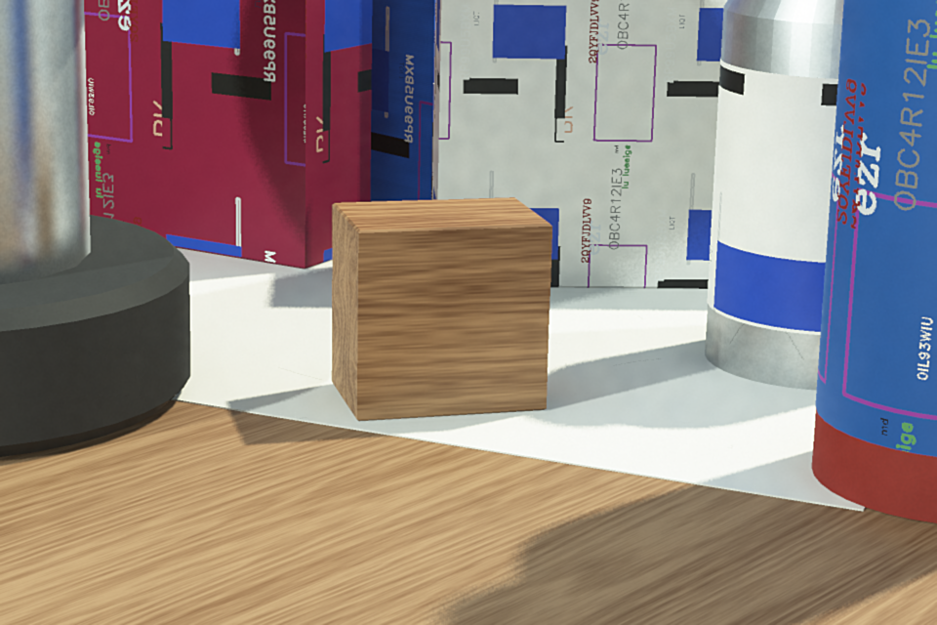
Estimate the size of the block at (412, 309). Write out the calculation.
True size ≈ 5.6 cm
Edges: (332, 309), (549, 309)
Apparent size = 549 - 332 = 217 px
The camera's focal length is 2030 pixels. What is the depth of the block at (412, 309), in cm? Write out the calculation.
Distance = focal length · true size / apparent size = 2030 · 5.6 / 217 = 52.4 cm
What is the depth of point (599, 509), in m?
0.445
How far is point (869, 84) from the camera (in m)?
0.431
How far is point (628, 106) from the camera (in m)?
0.617
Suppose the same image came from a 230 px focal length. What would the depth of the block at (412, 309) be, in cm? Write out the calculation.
Distance = focal length · true size / apparent size = 230 · 5.6 / 217 = 5.9 cm
